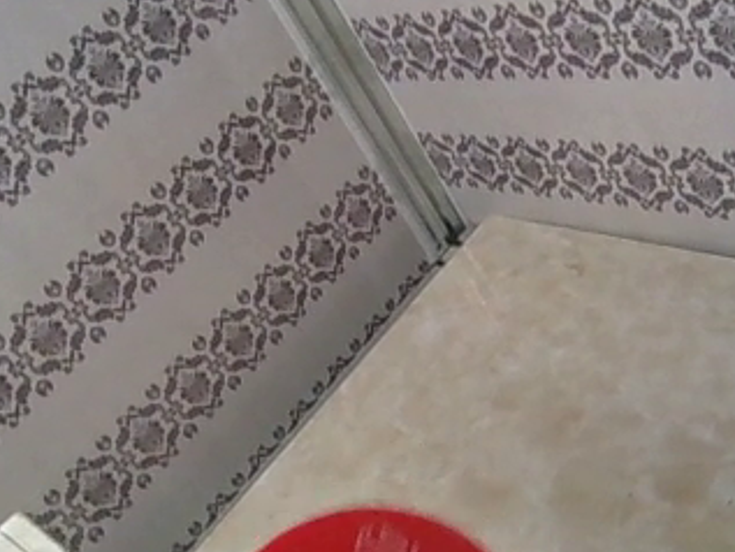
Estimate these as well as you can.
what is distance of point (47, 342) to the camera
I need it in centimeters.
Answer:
75.4 cm
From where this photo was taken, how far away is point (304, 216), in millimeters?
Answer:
891 mm
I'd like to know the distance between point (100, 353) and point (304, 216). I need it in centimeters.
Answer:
23.2 cm
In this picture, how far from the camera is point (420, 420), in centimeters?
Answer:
76.4 cm
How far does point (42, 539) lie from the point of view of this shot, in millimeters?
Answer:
198 mm
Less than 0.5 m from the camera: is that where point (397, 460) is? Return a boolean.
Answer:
false
